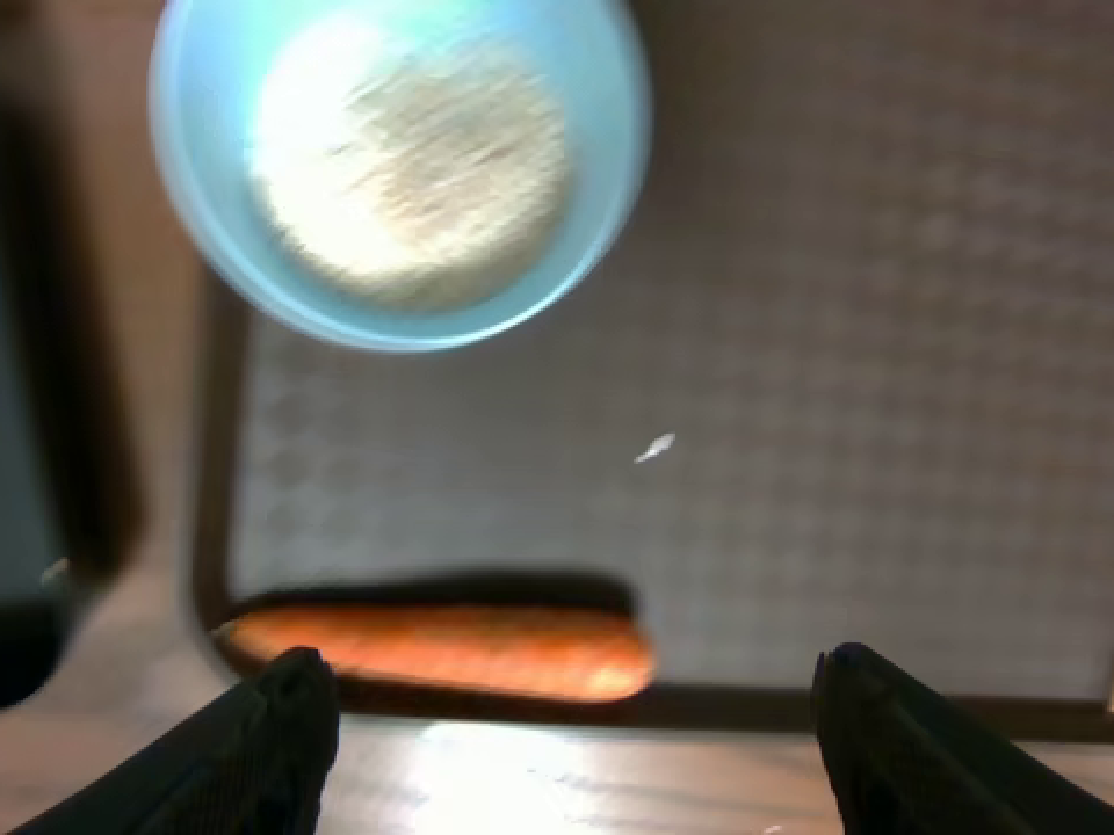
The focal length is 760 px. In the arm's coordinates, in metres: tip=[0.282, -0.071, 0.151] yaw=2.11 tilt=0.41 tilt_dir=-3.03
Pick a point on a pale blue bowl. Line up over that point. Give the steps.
Pale blue bowl: at (221, 35)
Where the gripper would land: (482, 481)
Error right in the image ≈ -0.068 m
Error up in the image ≈ 0.124 m
Image right, in the arm's axes = (cos(yaw), sin(yaw)) = (cos(2.11), sin(2.11)) = (-0.513, 0.858)
Image up, in the arm's axes = (-sin(yaw), cos(yaw)) = (-0.858, -0.513)
Move = error right × image right + error up × image up = -0.068 × (-0.513, 0.858) + 0.124 × (-0.858, -0.513) = (-0.072, -0.122) m
New position = tip + move = (0.282, -0.071) + (-0.072, -0.122) = (0.210, -0.193) m
Length of the move = √((-0.072)² + (-0.122)²) = 0.142 m
Lined up before moving (within 0.02 m)? 0.142 ≥ 0.02, so no
